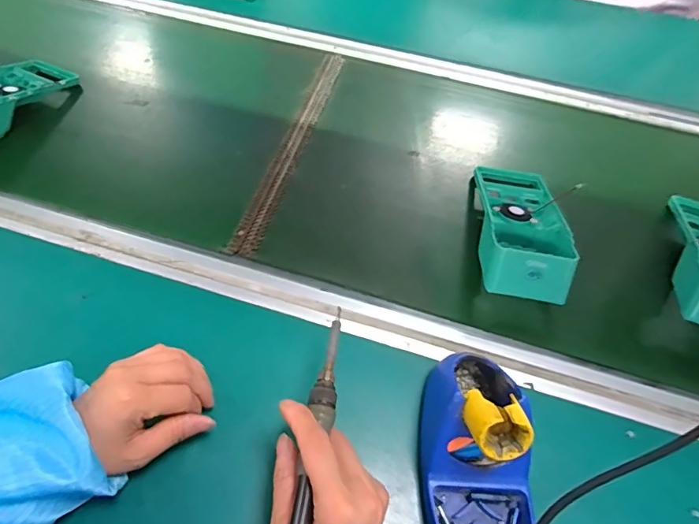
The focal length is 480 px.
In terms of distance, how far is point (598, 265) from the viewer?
0.55m

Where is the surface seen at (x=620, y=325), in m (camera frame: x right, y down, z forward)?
(0.267, 0.063, 0.502)

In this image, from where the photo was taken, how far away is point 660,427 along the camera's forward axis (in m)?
0.44

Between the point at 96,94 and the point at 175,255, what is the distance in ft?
1.00

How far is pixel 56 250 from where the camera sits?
0.46 meters

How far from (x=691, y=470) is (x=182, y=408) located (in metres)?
0.42

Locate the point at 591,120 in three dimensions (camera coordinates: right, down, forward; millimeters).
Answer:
(329, -195, 684)

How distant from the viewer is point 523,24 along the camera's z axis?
84.6cm

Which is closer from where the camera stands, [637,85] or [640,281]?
[640,281]

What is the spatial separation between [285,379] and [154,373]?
11.9 centimetres

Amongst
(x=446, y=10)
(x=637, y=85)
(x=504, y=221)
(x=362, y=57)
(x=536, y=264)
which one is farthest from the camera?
(x=637, y=85)

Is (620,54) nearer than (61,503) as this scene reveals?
No

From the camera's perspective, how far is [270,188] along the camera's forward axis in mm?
545

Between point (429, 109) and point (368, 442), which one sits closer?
point (368, 442)

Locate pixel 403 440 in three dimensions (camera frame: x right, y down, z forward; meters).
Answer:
(0.043, 0.150, 0.406)

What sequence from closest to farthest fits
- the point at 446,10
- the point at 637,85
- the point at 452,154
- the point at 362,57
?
the point at 452,154 → the point at 362,57 → the point at 446,10 → the point at 637,85

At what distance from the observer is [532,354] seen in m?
0.47

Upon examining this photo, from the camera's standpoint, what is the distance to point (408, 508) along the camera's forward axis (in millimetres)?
377

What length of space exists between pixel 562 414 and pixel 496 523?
11.9 cm

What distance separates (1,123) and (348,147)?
0.42 m

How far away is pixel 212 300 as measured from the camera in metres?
0.46

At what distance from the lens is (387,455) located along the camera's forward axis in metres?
0.41

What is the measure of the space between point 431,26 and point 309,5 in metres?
0.22
